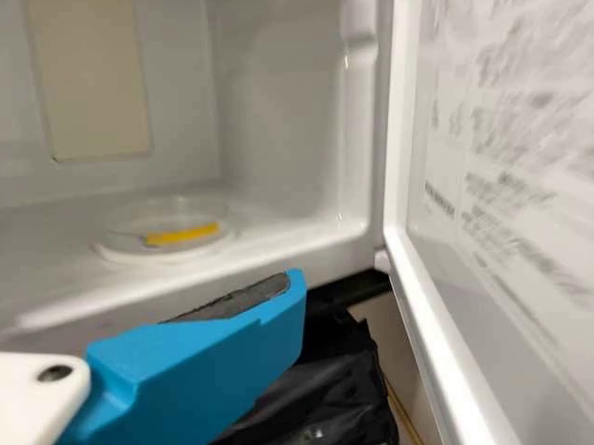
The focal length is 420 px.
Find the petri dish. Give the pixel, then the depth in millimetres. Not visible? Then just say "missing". (166,226), 387 mm
